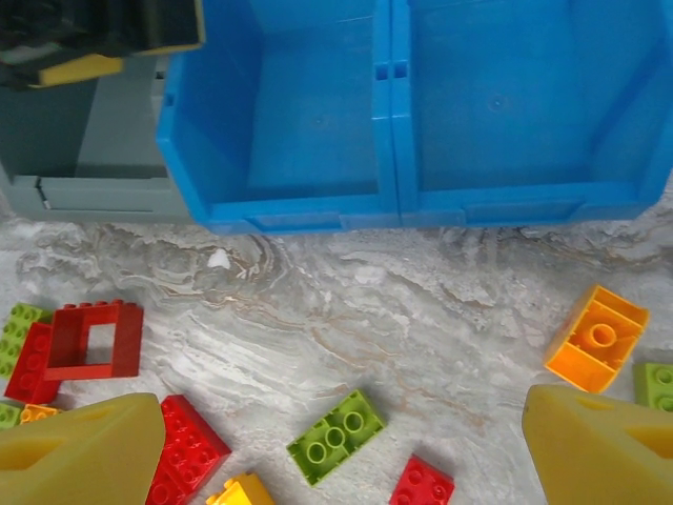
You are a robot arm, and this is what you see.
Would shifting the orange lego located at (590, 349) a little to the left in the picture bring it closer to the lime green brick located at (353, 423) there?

yes

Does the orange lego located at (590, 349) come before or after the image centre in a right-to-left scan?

before

